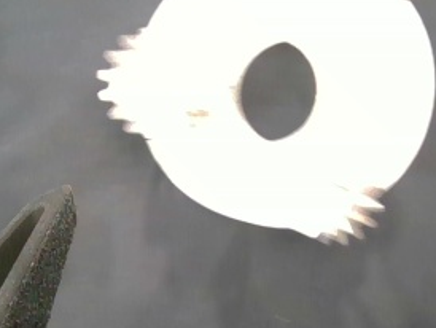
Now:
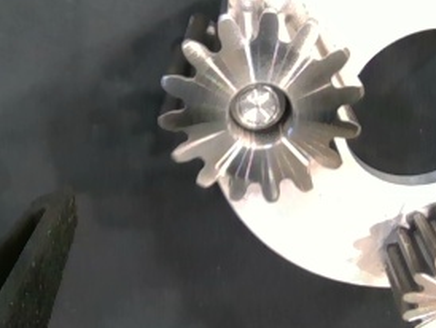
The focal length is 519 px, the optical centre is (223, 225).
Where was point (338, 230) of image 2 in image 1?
[258, 190]
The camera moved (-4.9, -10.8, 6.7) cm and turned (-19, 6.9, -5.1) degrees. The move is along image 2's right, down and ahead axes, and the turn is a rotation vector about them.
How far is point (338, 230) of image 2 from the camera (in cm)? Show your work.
In image 1: (258, 190)
Lens distortion: small
Corrected for the turn = (258, 190) rotated by (19, -6.9, 5.1) degrees = (207, 7)
Shift in y = 7 - 230 = -223 px
Pixels from centre = 7 - 225 = -218 px
Depth = (focal length * move down - pixels from centre * move ahead) / shift = (519 * (-10.8) - (-218) * 6.7) / (-223) = (-5605.2 - (-1460.6)) / (-223) = -4144.6 / (-223) = 18.6 cm
